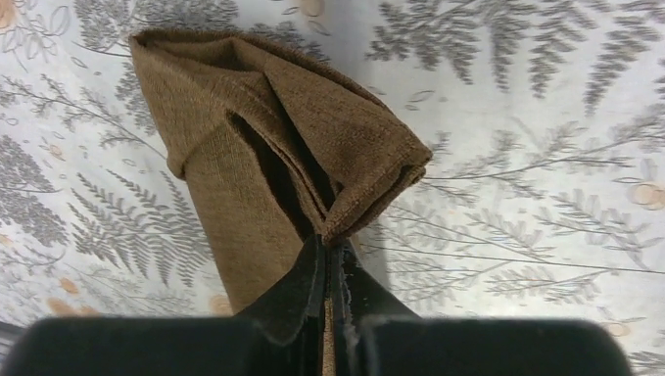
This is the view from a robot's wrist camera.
Tell me if the spot at pixel (110, 252) is nearer to the camera than 690 millimetres. True or false?
True.
How far does the camera sit from the spot at pixel (539, 180)?
~170 millimetres.
Is the spot at pixel (449, 195) or is the spot at pixel (69, 175) the farther one from the camera?
The spot at pixel (69, 175).
Say which is nearer to the lens: the spot at pixel (297, 293) or the spot at pixel (181, 275).
The spot at pixel (297, 293).
How far would I have to move to get from the spot at pixel (449, 195) to the spot at pixel (621, 243) in a straight line?
~72 millimetres.
Tell me the distance between the spot at pixel (297, 293) and the spot at pixel (110, 252).
~272 millimetres.
